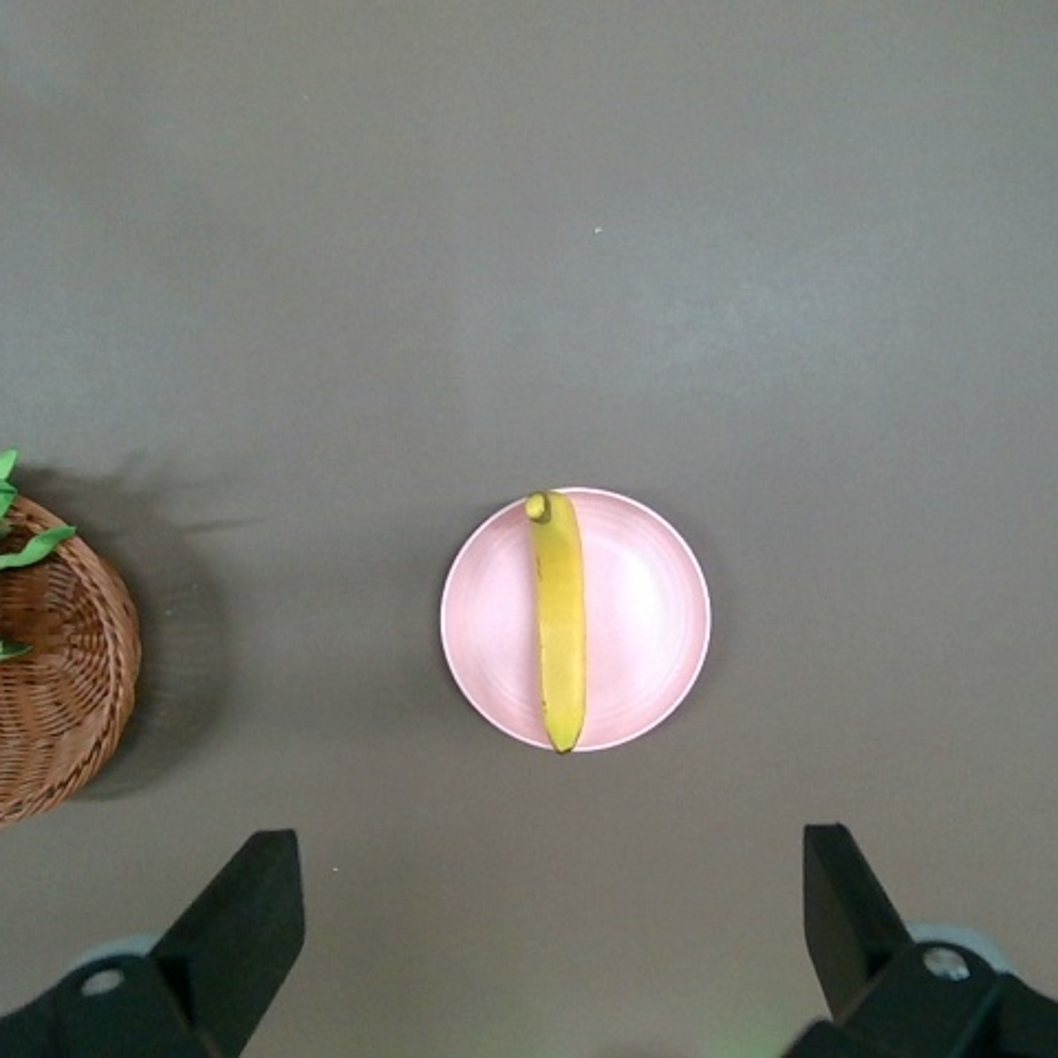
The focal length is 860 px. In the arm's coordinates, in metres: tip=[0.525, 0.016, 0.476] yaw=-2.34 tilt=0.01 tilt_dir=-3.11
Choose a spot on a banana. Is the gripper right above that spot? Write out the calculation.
Banana: at (556, 549)
Where the gripper would land: (582, 542)
Offset right in the picture ≈ -0.018 m
Offset up in the picture ≈ -0.003 m
Picture right, in the arm's axes = (cos(yaw), sin(yaw)) = (cos(-2.34), sin(-2.34)) = (-0.696, -0.718)
Picture up, in the arm's axes = (-sin(yaw), cos(yaw)) = (0.718, -0.696)
Move = offset right × picture right + offset up × picture up = -0.018 × (-0.696, -0.718) + (-0.003) × (0.718, -0.696) = (0.010, 0.015) m
Goal = tip + move = (0.525, 0.016) + (0.010, 0.015) = (0.535, 0.031) m
Distance to move = √(0.010² + 0.015²) = 0.018 m
Lined up (within 0.02 m)? 0.018 < 0.02, so yes
